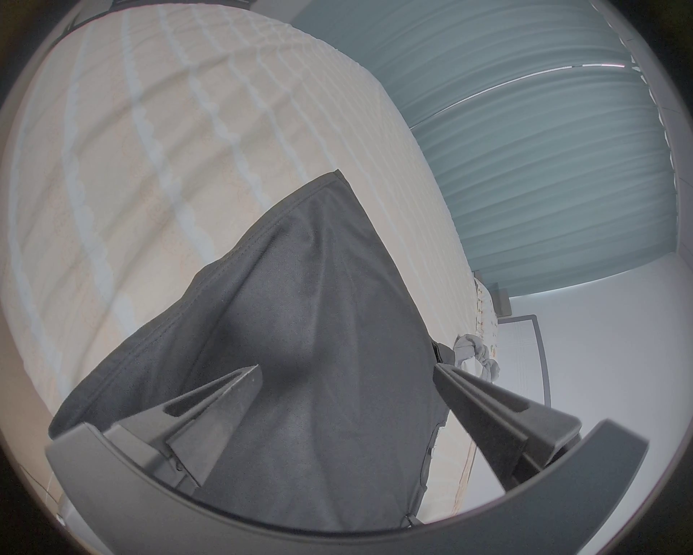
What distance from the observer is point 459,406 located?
0.215ft

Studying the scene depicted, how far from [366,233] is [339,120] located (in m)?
0.261

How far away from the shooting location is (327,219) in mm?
230

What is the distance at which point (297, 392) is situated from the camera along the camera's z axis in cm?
15.8

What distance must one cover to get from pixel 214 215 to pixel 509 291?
222.8 cm

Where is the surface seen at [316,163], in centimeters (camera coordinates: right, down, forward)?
(-4.3, -16.3, 24.1)

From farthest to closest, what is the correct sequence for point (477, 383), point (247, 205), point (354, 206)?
1. point (354, 206)
2. point (247, 205)
3. point (477, 383)

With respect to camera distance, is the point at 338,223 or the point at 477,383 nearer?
the point at 477,383

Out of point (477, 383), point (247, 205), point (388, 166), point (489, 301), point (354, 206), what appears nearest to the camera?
point (477, 383)

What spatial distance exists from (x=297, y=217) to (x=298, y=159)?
0.092 metres

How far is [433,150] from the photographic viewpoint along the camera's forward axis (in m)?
1.159

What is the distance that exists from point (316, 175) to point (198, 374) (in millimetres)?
259

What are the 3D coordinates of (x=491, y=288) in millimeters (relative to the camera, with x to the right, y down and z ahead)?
(1460, 115, 1591)

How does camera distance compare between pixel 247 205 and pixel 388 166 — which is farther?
pixel 388 166

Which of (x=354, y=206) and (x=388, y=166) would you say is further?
(x=388, y=166)

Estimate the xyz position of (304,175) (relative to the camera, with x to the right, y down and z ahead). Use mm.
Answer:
(-54, -132, 221)

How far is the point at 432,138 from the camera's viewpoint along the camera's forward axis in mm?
1104

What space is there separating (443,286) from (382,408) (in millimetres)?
455

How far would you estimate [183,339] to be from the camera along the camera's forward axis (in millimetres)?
101

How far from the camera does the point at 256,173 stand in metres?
0.171

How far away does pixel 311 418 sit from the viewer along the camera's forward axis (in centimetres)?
16.0

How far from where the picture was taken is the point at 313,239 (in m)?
0.206

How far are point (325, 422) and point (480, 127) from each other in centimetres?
168.3
